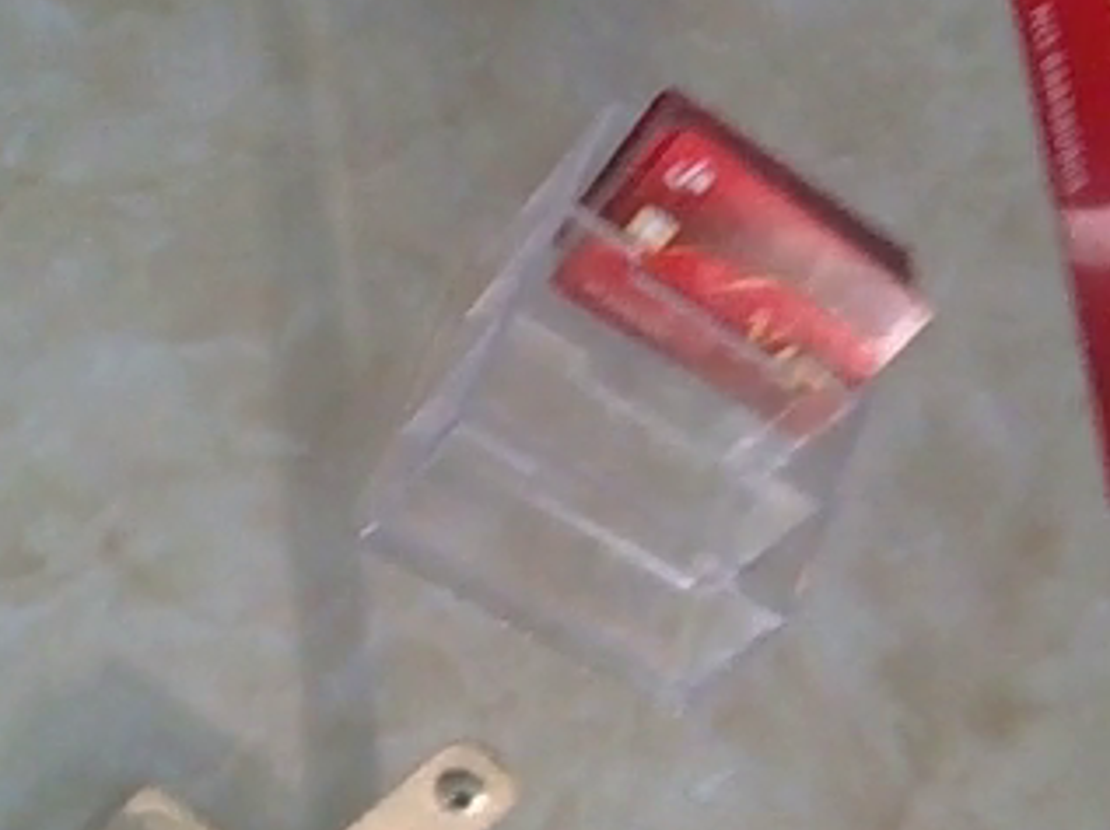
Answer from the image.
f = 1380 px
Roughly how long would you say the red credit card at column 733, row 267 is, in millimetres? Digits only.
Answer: 92
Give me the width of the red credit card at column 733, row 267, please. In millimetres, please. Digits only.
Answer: 59
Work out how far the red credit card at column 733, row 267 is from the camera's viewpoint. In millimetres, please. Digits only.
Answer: 365
